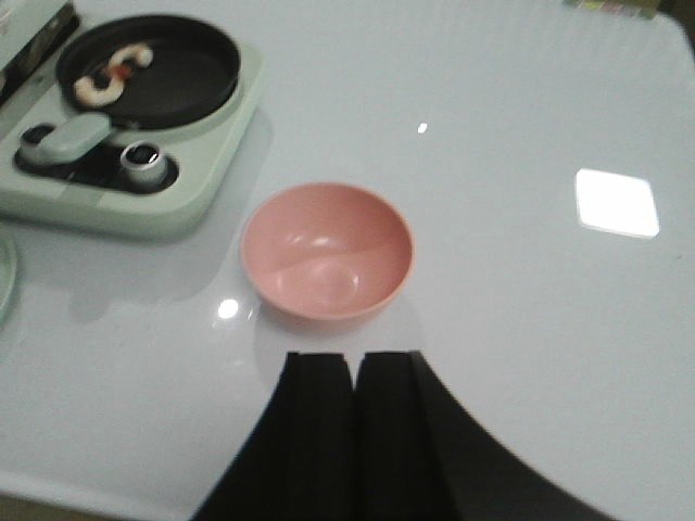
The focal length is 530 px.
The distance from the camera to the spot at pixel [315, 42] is 69.6 cm.
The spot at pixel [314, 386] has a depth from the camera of 9.8 cm.
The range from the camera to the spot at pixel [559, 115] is 63.6 cm.
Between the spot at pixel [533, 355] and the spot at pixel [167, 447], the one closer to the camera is the spot at pixel [167, 447].
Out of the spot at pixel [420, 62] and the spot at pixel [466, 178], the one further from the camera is the spot at pixel [420, 62].
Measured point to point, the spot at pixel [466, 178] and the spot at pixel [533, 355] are 20.4 cm apart.
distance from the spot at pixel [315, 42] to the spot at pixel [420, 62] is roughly 13.9 cm
